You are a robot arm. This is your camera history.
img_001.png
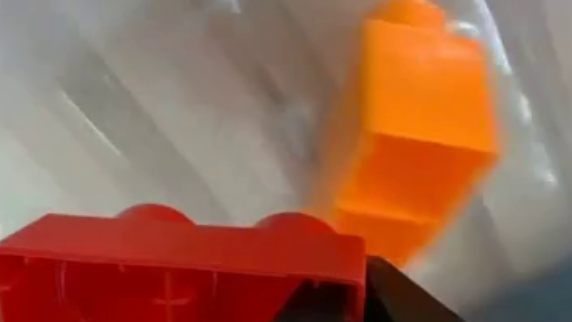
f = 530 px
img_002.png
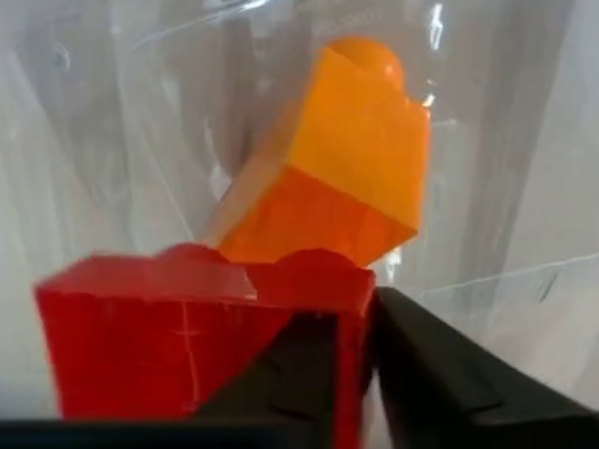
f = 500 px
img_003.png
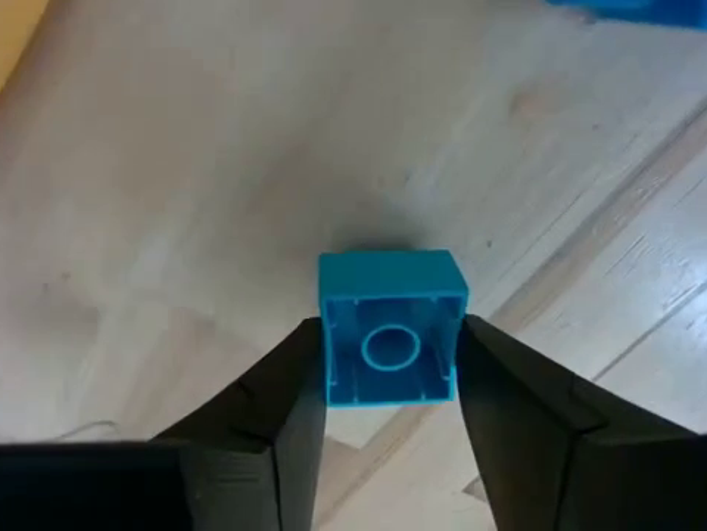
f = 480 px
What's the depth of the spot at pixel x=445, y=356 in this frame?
Roughly 104 millimeters.

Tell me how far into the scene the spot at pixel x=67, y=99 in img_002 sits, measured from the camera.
Roughly 162 millimeters.

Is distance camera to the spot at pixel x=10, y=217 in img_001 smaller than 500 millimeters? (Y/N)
Y.

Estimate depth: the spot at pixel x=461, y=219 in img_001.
Roughly 215 millimeters.

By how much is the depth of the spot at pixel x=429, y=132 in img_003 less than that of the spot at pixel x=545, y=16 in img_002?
39 millimeters.

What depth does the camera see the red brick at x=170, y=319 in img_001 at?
Roughly 97 millimeters.

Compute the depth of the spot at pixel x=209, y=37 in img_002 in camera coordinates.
Roughly 150 millimeters.

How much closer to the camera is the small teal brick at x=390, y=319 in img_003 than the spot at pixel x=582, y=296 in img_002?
83 millimeters.

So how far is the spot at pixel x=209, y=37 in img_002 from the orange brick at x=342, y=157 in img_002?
Roughly 74 millimeters.

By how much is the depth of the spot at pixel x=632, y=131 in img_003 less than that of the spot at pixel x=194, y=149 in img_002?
63 millimeters.

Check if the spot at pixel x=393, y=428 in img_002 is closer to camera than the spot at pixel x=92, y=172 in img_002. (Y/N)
Y.

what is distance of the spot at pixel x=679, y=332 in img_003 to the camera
Roughly 133 millimeters.

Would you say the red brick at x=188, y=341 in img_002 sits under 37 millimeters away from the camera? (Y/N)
N.

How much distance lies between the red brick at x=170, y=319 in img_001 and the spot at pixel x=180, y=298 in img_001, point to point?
Roughly 5 millimeters.

